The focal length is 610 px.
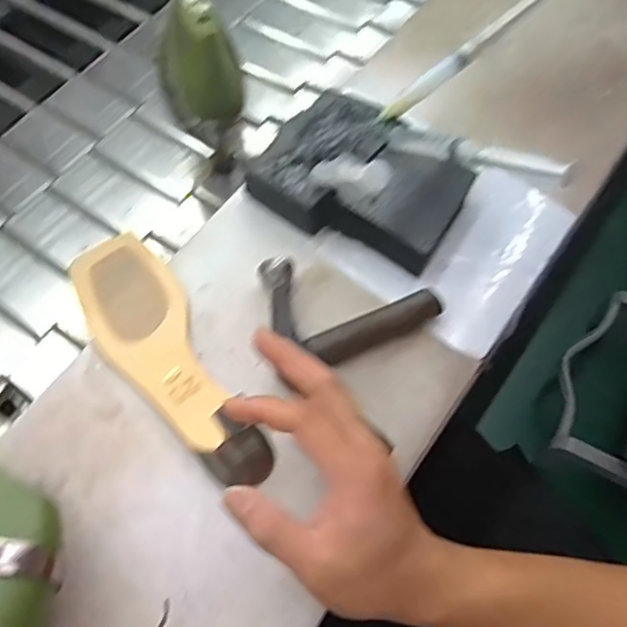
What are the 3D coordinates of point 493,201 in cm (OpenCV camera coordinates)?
(14.9, -9.1, 54.5)

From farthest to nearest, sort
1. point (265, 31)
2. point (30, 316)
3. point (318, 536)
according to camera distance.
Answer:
point (265, 31) → point (30, 316) → point (318, 536)

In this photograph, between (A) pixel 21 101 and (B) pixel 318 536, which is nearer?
(B) pixel 318 536

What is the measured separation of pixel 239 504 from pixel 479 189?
348mm

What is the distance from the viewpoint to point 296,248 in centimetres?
51.5

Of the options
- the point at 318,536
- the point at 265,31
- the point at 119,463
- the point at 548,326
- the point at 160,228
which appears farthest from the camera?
the point at 548,326

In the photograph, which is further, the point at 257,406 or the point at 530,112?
the point at 530,112

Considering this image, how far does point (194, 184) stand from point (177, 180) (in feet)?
0.067

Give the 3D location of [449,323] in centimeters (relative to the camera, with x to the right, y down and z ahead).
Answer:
(10.0, 0.9, 47.4)

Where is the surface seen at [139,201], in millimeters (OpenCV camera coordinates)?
(-174, -109, 613)

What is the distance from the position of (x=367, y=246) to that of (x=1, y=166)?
402mm

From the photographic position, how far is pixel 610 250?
4.013 ft

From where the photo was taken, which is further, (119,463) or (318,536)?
(119,463)

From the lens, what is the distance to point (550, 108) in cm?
61.7

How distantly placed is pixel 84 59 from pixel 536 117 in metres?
0.510

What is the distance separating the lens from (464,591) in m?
0.333

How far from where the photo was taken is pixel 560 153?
0.625m

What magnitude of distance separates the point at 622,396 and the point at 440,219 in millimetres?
922

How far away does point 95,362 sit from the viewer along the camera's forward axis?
1.463ft

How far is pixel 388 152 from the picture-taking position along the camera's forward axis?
0.528 meters

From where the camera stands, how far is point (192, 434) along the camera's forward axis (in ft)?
1.345

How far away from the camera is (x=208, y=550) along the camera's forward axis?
0.383 m

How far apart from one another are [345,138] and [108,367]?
27.5 centimetres
